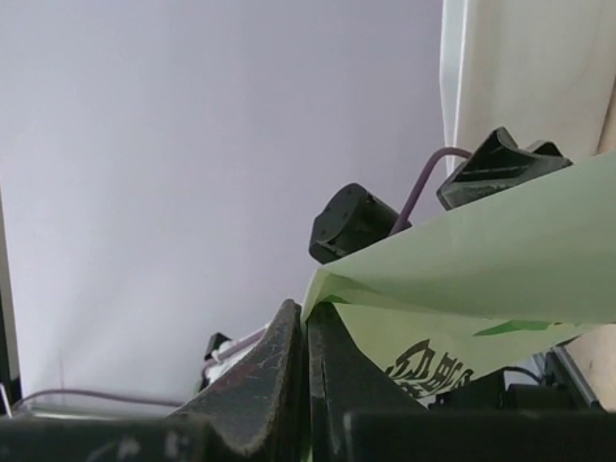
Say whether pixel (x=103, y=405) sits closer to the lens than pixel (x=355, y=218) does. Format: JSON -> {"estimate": false}
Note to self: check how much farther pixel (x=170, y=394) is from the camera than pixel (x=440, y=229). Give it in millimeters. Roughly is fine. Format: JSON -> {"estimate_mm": 920}
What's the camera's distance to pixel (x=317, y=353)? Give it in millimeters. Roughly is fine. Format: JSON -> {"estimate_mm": 105}
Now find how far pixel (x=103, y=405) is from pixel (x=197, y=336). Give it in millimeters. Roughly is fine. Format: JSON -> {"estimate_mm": 253}
